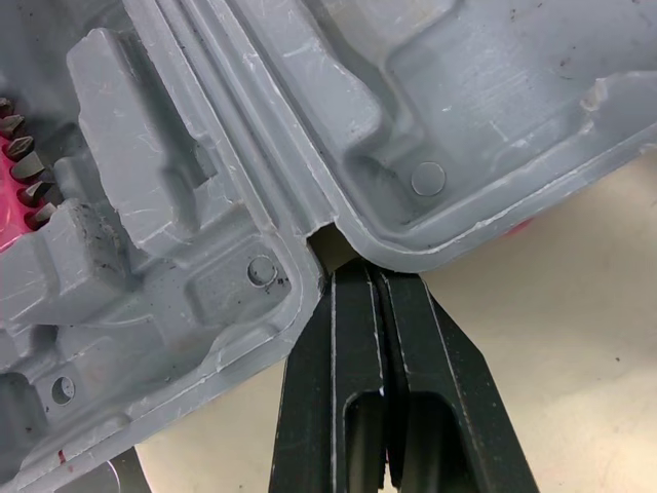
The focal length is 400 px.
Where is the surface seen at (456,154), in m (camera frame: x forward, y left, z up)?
(0.087, -0.028, 0.021)

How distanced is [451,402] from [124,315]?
0.333ft

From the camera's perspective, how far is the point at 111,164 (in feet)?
0.35

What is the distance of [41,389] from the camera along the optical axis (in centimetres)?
12.3

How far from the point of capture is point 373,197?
88mm

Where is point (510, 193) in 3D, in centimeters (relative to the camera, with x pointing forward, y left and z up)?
(7.8, -3.6, 1.1)

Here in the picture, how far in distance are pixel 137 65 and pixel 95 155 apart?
29 millimetres

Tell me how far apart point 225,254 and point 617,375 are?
10.1cm

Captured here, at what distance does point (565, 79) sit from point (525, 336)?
5.6 centimetres

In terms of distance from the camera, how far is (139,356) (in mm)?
117

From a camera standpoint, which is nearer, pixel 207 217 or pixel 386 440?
pixel 386 440

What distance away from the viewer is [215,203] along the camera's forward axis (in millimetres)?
105

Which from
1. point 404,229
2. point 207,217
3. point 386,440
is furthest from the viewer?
point 207,217

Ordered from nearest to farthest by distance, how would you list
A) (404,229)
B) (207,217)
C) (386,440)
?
(386,440)
(404,229)
(207,217)

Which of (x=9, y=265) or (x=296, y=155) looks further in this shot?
(x=9, y=265)

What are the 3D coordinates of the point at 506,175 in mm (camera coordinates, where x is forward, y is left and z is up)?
(80, -36, 15)

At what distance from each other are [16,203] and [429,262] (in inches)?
4.66

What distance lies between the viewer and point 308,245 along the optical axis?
8.7cm

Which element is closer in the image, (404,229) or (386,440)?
(386,440)

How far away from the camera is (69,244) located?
0.11 metres

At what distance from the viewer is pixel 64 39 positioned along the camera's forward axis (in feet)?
0.42

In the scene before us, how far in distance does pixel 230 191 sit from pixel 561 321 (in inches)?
3.37

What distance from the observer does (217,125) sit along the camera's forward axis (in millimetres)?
93
